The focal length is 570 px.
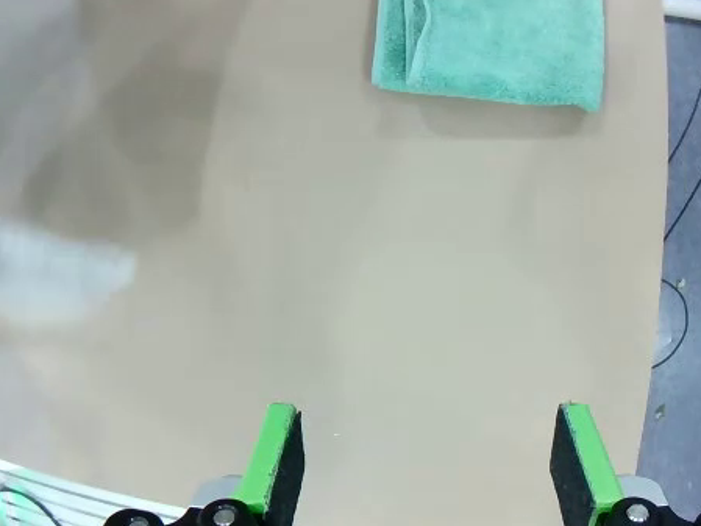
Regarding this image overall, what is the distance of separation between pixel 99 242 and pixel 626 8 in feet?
1.730

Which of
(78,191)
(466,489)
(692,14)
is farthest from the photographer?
(692,14)

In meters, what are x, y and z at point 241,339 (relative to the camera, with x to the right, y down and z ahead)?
(-0.098, 0.068, 0.498)

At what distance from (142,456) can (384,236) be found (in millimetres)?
336

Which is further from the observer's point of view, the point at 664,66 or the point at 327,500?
the point at 327,500

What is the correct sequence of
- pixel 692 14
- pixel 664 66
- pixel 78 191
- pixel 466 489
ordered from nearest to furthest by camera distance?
pixel 664 66 → pixel 466 489 → pixel 78 191 → pixel 692 14

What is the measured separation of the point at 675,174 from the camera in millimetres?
1208

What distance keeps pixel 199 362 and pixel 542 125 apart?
36.7 centimetres

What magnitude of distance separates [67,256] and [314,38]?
32.3cm

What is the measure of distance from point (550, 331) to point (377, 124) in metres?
0.223

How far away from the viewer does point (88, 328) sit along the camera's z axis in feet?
1.750

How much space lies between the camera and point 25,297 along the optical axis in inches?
21.59

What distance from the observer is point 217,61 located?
0.479 m

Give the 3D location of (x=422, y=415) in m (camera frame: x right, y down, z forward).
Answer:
(0.060, 0.131, 0.472)

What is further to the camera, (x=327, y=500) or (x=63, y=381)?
(x=63, y=381)

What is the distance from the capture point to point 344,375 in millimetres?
482

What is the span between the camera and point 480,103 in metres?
0.438

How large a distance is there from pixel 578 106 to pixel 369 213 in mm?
193

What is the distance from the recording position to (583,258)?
432 mm

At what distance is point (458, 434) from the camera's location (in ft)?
1.532

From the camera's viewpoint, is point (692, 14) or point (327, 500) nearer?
point (327, 500)

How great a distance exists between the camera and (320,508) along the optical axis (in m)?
0.501

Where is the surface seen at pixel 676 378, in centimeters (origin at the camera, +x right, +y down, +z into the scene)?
(82.7, 29.4, 125.6)
